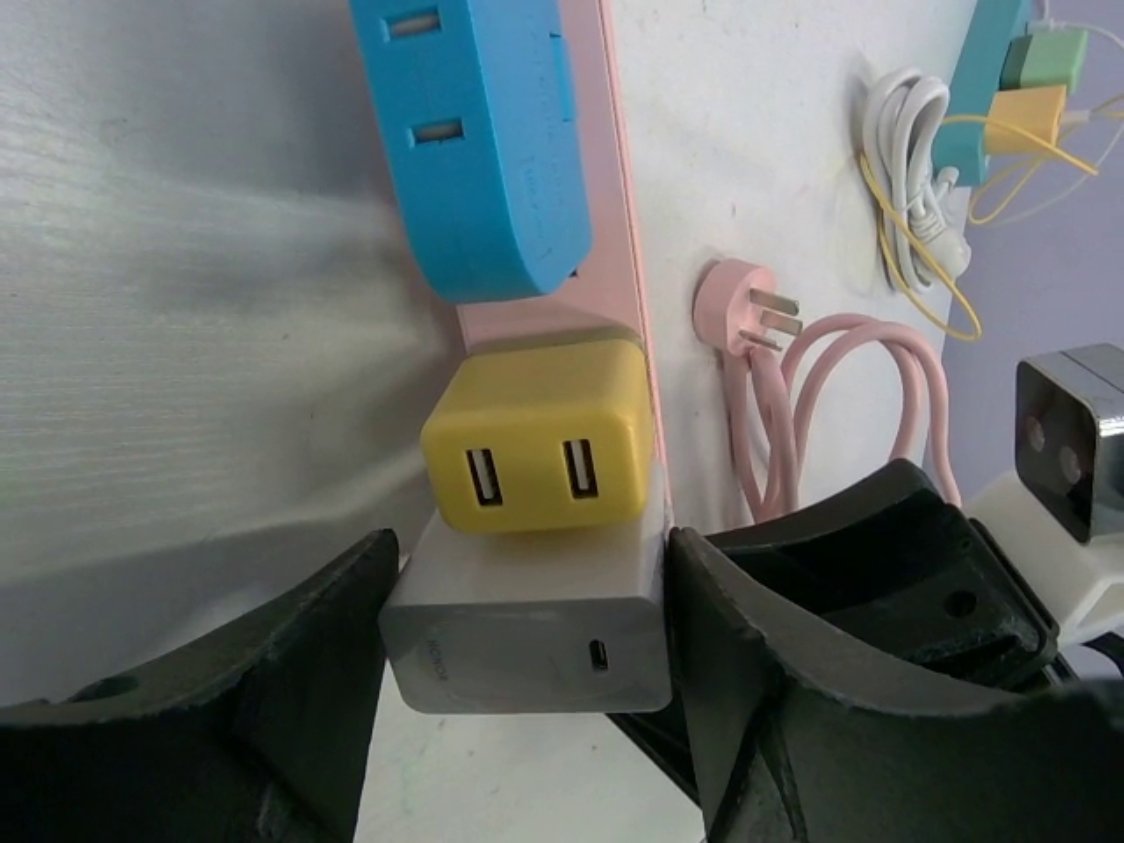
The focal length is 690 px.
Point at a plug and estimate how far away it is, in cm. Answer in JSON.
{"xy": [740, 306], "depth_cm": 26.3}
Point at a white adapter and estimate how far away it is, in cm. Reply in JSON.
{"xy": [517, 622], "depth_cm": 12.2}
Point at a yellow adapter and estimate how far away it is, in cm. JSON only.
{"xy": [540, 434], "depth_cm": 12.0}
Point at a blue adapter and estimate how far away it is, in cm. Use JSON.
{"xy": [466, 74], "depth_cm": 9.3}
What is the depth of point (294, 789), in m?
0.089
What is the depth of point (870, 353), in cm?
45.6
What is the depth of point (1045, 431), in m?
0.182
